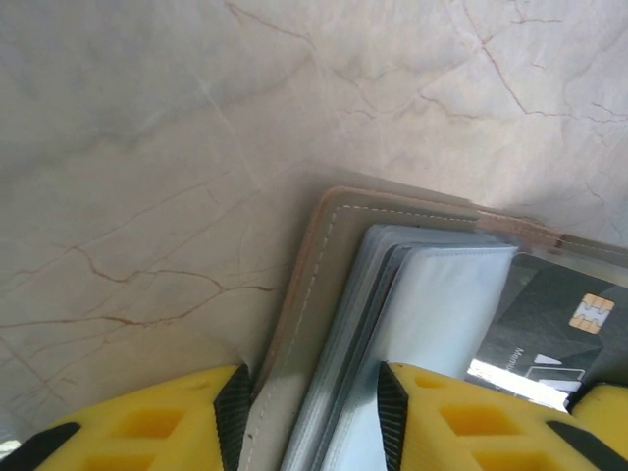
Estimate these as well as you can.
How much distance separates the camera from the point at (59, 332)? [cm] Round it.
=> 7 cm.
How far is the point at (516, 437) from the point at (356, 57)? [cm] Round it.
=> 7 cm.
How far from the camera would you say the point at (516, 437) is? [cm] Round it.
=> 6 cm.
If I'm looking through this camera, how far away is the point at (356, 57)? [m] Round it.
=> 0.07 m.
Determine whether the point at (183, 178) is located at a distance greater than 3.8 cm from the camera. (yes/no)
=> Yes.
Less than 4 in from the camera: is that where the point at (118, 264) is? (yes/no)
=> Yes.
